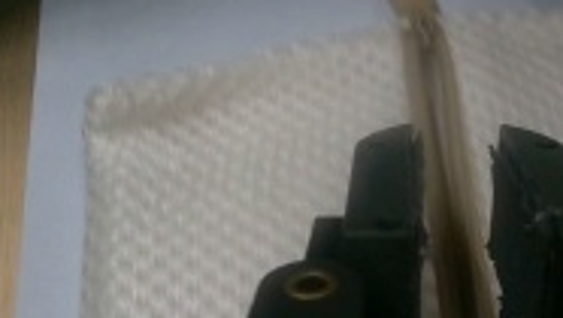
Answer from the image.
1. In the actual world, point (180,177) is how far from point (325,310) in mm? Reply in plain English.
As the crow flies, point (180,177) to point (325,310) is 86 mm.
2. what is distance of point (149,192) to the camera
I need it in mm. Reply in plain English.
Along the camera's viewing axis, point (149,192) is 148 mm out.
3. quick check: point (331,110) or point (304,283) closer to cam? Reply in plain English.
Between point (331,110) and point (304,283), the one that comes first in depth is point (304,283).
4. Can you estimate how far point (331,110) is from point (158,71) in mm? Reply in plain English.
Taking depth into account, point (158,71) and point (331,110) are 45 mm apart.
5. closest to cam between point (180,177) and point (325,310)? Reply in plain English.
Measured from the camera, the closer of point (180,177) and point (325,310) is point (325,310).
